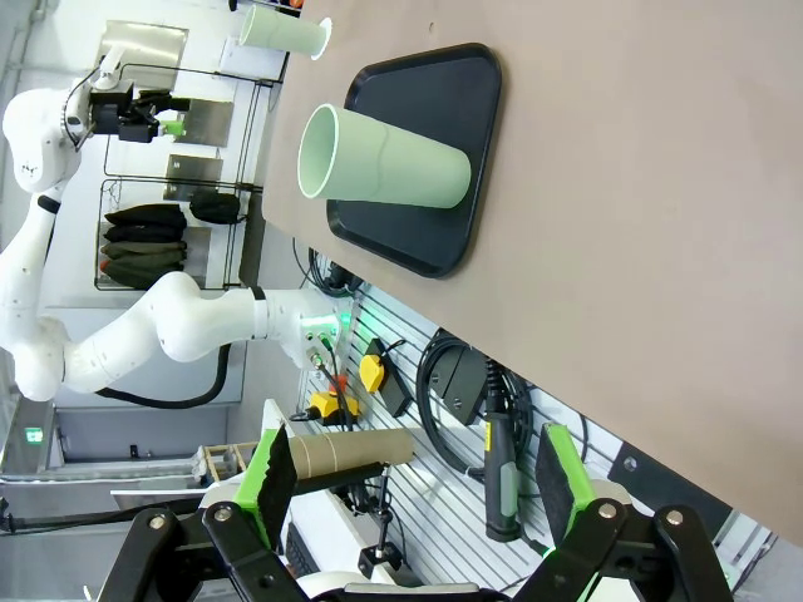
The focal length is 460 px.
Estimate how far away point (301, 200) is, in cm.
83.8
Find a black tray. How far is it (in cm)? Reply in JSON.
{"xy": [439, 94], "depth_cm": 49.4}
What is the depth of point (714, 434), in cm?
25.1
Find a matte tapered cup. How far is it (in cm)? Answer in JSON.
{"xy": [355, 157], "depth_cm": 36.6}
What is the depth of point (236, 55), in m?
3.52
